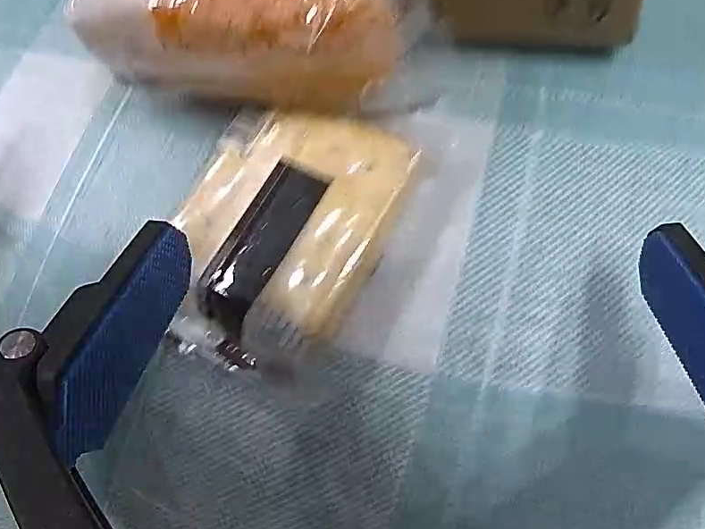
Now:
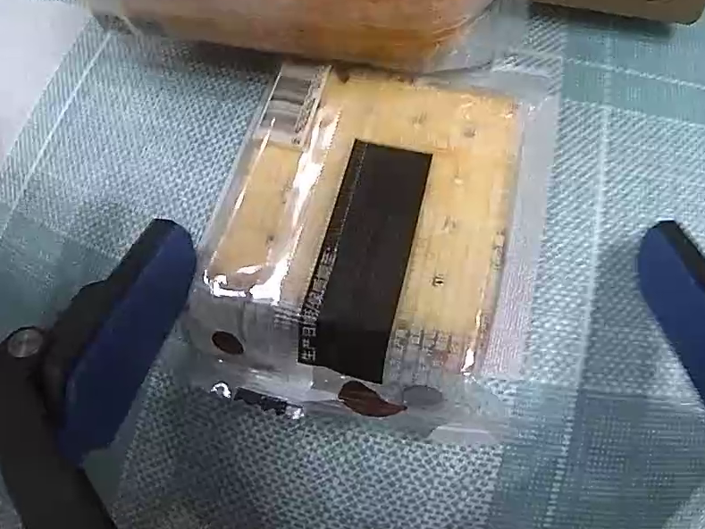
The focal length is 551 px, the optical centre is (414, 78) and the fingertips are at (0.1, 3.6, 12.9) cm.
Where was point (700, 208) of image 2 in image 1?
[626, 221]
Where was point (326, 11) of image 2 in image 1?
[265, 65]
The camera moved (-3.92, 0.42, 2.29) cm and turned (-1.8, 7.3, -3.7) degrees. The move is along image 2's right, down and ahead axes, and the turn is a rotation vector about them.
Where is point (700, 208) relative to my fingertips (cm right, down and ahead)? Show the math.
Same point in image 1: (626, 221)
Lens distortion: too large to triangulate
Depth by eye: about 13.4 cm
Right of the camera: about 7.9 cm
Down from the camera: about 3.6 cm
From the fingertips = (right, down, depth) - fingertips = (7.9, 3.6, 13.4) - (0.1, 3.6, 12.9) = (7.8, 0.0, 0.5) cm
Would the fingertips close on that exact spot? no
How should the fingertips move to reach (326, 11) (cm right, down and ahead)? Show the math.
Same point in image 1: (265, 65)
Lens distortion: small
With the camera's turn undone = (265, 65) rotated by (1.8, -7.3, 3.7) degrees = (188, 34)
Disparity in x = 188 - 326 = -138 px
Pixels from centre = 188 - 414 = -226 px
Depth = (focal length * move right - pixels from centre * move ahead) / disparity = (551 * (-3.92) - (-226) * 2.29) / (-138) = (-2159.92 - (-517.54)) / (-138) = -1642.38 / (-138) = 11.9 cm
Right of the camera = (x - centre x) * depth / focal length = (326 - 414) * 11.9 / 551 = -1.9 cm
Down from the camera = (y - centre y) * depth / focal length = (11 - 78) * 11.9 / 551 = -1.4 cm
From the fingertips = (right, down, depth) - fingertips = (-1.9, -1.4, 11.9) - (0.1, 3.6, 12.9) = (-2.0, -5.0, -1.0) cm
Would the fingertips close on that exact spot? no
